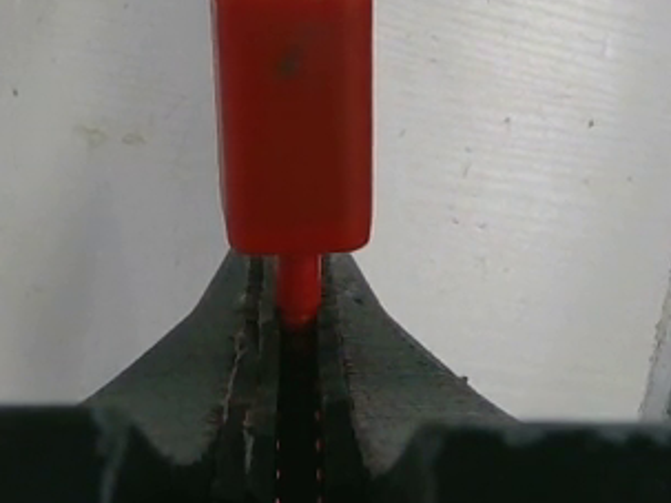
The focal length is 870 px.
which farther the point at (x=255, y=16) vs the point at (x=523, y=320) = point at (x=523, y=320)
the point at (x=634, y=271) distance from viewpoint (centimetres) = 30.6
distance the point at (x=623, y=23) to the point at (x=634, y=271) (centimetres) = 8.5
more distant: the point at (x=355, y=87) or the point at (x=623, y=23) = point at (x=623, y=23)
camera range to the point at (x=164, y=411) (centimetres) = 7.8
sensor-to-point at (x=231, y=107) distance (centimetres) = 9.5
